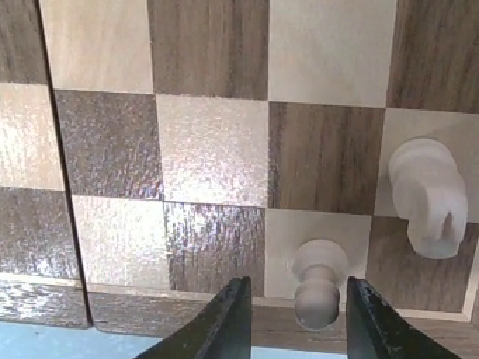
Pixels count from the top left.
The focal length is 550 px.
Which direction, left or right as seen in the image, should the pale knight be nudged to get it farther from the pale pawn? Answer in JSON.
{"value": "right"}
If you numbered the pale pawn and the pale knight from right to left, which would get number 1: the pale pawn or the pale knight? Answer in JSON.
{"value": "the pale knight"}
